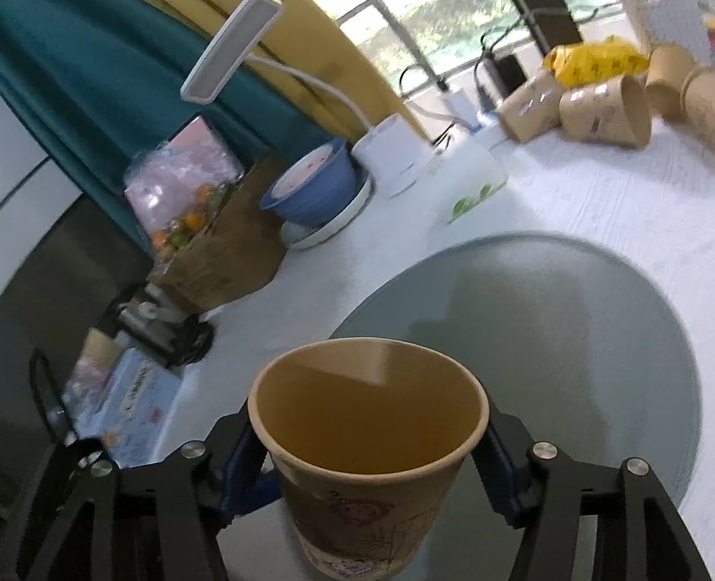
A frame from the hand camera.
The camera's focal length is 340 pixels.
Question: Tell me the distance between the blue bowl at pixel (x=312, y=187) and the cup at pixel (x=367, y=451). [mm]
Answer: 383 mm

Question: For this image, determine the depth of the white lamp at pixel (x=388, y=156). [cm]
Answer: 46.0 cm

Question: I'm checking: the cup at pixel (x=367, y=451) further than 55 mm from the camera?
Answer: Yep

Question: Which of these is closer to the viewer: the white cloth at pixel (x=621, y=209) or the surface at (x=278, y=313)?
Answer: The white cloth at pixel (x=621, y=209)

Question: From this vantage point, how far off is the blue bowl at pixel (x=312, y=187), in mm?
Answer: 444 mm

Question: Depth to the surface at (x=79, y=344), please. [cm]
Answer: 44.4 cm

